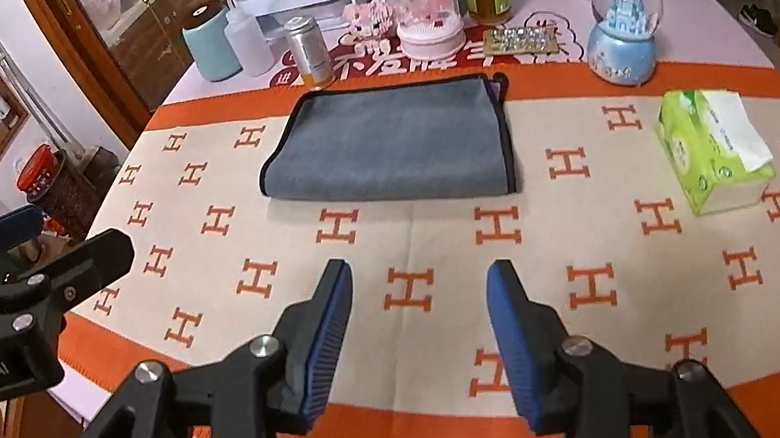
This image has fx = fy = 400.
1. Would the snow globe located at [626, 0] fit inside a box that only just holds the grey towel located at [437, 139]?
yes
2. Compared with the grey towel located at [437, 139], is the snow globe the object that calls for a wider grip from the robot hand?
no
3. Could the gripper sweep through the whole left half of the photo and hit the snow globe?
no
4. Which side of the snow globe do I nudge, left or right, so it ends up farther from the middle of the image?
left
